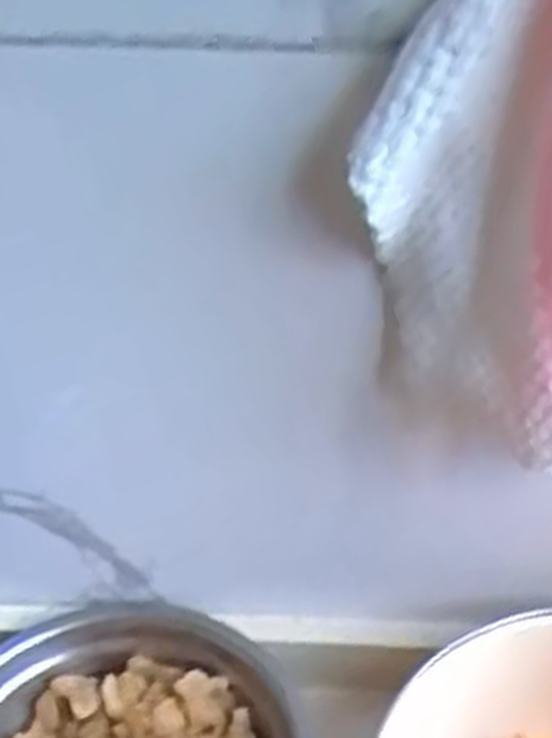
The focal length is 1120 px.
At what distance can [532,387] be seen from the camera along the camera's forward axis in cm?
36.8

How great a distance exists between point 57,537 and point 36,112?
218 millimetres

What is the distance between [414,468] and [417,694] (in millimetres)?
103

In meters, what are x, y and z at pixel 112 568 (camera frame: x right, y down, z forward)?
(-0.082, 0.100, 0.557)

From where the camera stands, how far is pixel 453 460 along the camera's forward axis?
495mm

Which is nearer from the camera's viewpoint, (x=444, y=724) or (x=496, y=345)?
(x=496, y=345)

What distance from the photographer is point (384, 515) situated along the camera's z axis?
1.753 ft

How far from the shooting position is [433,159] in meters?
0.35

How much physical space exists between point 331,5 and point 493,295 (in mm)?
106

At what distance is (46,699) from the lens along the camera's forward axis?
54.8cm

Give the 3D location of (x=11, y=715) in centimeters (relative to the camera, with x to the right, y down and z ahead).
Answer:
(-13.0, 17.0, 54.6)

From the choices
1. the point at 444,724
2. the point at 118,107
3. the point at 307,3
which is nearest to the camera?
the point at 307,3

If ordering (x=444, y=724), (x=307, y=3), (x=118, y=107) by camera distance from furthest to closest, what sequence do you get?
1. (x=444, y=724)
2. (x=118, y=107)
3. (x=307, y=3)

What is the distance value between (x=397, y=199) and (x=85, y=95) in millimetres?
125

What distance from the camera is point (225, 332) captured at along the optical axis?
1.730 feet

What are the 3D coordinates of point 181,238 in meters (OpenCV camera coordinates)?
(-0.041, -0.056, 0.491)

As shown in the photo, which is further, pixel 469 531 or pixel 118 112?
pixel 469 531

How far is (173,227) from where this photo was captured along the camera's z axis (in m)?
0.49

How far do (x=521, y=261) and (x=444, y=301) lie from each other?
0.04 m

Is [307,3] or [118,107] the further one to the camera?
[118,107]

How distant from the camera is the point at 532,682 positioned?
1.701ft

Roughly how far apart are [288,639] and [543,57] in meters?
0.34

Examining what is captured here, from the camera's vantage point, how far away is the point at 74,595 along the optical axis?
567 mm
